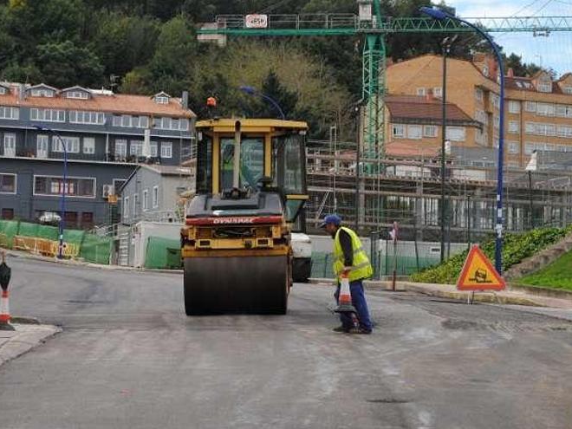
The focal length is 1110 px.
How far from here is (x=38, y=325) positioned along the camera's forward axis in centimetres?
1827

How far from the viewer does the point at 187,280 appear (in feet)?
62.7

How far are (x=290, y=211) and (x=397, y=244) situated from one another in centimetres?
3788

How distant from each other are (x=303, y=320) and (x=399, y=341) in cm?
340

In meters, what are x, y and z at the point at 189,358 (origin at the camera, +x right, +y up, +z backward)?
(-1.17, -1.74, -13.54)

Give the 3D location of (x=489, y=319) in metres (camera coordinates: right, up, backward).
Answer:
(3.73, -1.92, -20.38)

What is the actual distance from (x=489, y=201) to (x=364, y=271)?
46.5 m

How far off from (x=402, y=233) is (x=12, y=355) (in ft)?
175

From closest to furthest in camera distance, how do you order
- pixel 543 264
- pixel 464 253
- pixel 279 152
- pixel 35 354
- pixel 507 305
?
pixel 35 354, pixel 279 152, pixel 507 305, pixel 543 264, pixel 464 253

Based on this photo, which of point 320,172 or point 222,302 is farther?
point 320,172

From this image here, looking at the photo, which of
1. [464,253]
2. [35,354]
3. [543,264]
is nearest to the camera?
[35,354]

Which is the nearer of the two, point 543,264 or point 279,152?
point 279,152

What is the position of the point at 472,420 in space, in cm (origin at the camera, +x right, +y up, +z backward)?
(156, -172, -929)

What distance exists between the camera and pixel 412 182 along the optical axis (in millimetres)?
71627

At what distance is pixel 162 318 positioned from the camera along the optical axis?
772 inches

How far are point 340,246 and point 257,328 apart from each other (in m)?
1.82

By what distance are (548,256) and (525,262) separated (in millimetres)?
778

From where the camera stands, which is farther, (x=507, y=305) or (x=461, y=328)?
(x=507, y=305)

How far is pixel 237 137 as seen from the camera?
19970mm

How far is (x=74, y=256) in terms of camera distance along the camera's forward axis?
248 ft

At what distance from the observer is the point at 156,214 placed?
75.0m

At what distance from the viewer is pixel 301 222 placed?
74.3ft

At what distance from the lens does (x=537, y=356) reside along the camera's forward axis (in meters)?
14.4
